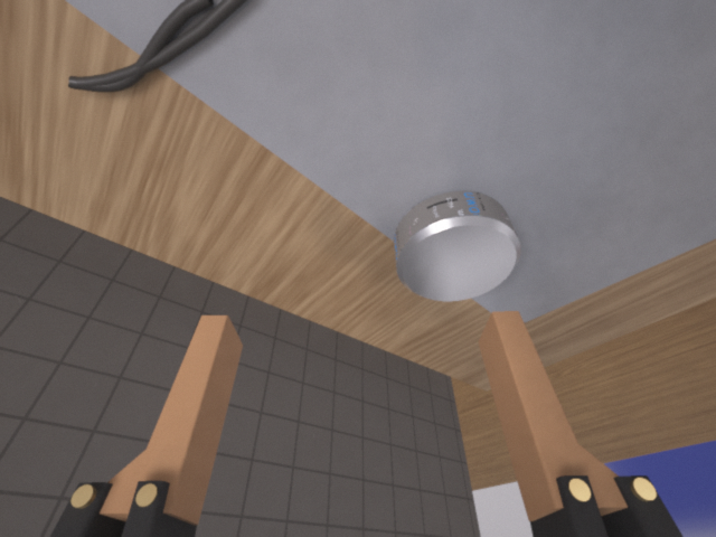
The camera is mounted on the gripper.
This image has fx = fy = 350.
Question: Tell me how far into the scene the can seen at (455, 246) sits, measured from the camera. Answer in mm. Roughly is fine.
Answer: 228 mm

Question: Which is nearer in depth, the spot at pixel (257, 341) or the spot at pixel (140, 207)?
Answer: the spot at pixel (140, 207)

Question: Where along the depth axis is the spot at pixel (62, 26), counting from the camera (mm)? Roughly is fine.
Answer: 169 mm

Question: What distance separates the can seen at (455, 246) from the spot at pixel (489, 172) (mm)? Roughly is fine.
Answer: 53 mm

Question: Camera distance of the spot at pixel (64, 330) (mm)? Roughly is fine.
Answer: 277 mm

